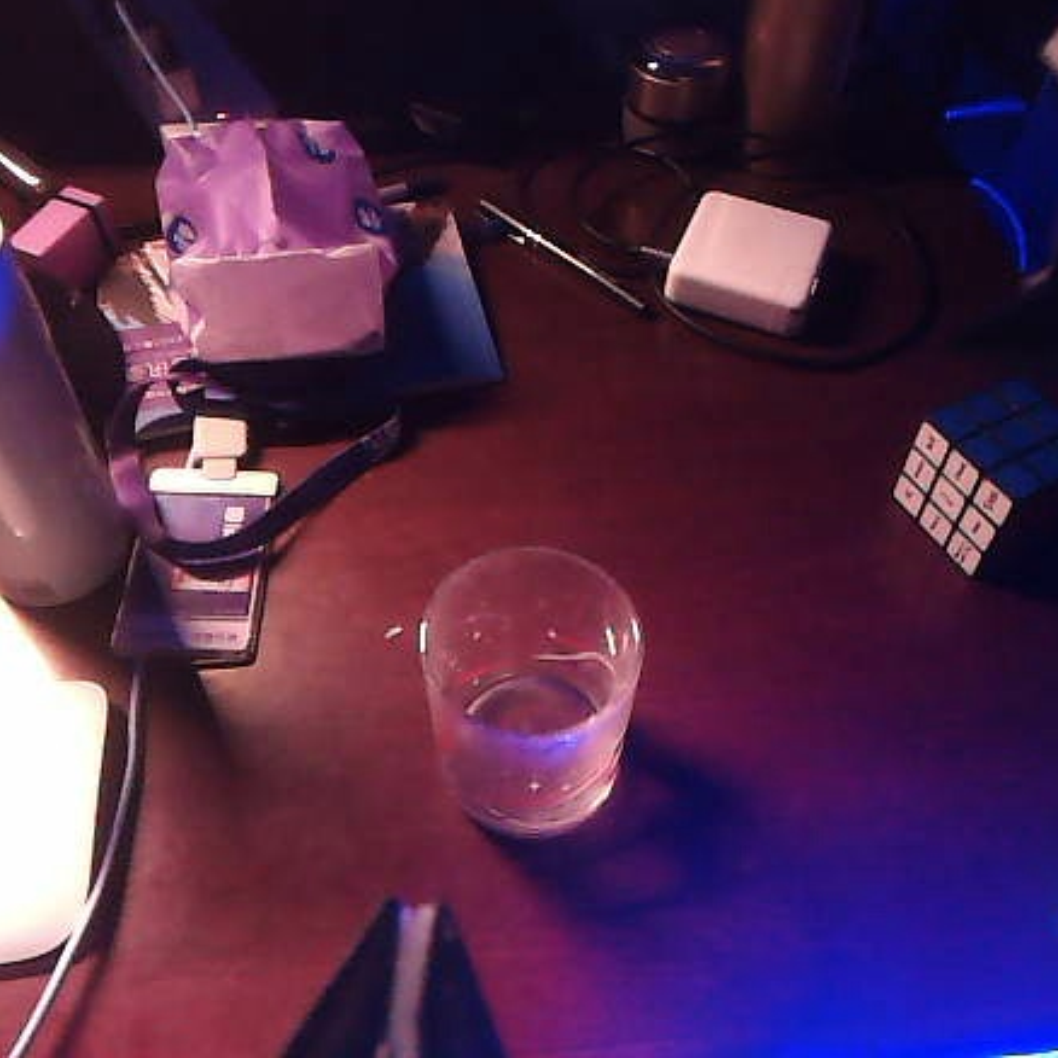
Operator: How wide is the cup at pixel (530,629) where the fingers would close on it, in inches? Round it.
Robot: 3 inches.
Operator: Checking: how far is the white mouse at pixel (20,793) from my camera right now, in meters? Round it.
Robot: 0.43 meters.
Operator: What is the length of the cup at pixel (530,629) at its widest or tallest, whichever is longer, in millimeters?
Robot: 115 millimeters.
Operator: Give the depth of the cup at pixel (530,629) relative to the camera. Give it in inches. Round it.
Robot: 17 inches.
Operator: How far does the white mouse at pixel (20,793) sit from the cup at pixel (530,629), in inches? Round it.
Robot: 8 inches.
